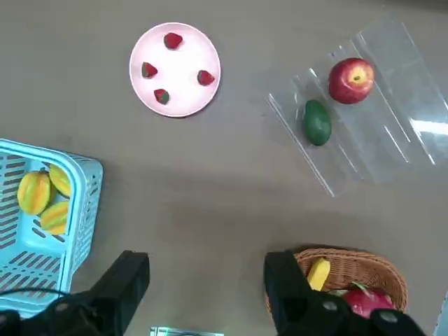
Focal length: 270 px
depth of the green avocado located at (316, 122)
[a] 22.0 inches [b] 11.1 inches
[a]

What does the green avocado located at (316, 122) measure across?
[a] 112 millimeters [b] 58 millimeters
[b]

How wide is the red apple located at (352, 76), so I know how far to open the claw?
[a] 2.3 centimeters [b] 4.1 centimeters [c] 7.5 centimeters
[c]

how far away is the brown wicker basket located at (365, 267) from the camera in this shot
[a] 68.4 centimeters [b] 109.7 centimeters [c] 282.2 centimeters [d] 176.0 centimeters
[a]

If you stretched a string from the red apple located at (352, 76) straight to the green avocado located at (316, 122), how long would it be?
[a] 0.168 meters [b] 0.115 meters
[b]

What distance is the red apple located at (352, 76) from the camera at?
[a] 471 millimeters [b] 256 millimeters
[a]

